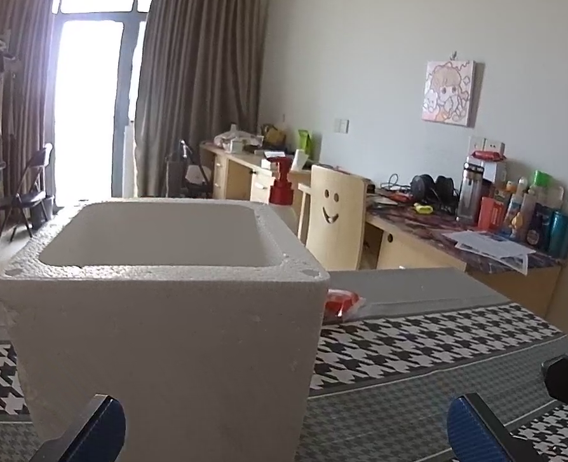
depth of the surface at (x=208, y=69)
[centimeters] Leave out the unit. 356.7
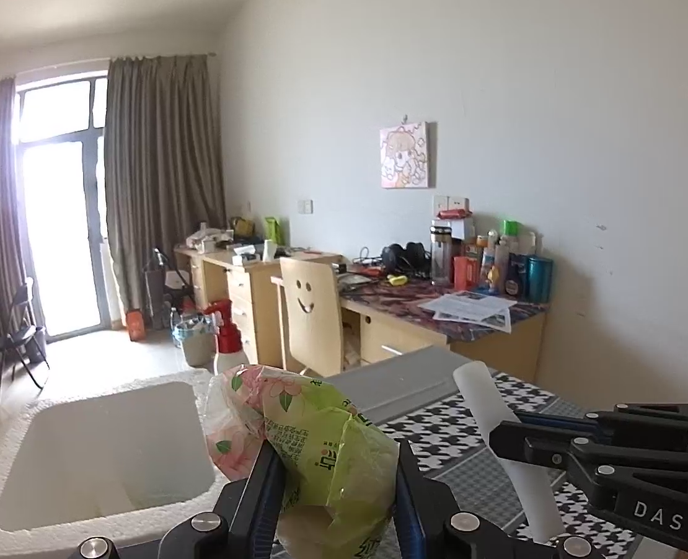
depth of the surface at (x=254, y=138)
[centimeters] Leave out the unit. 295.8
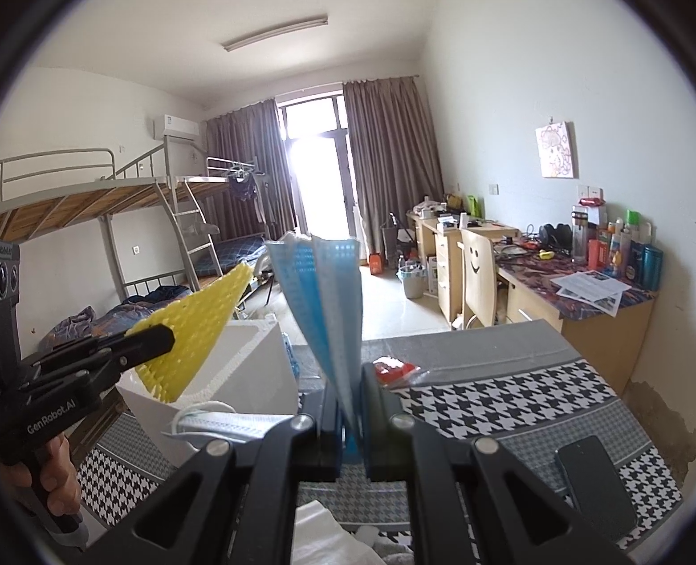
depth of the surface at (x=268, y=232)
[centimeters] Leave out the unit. 372.6
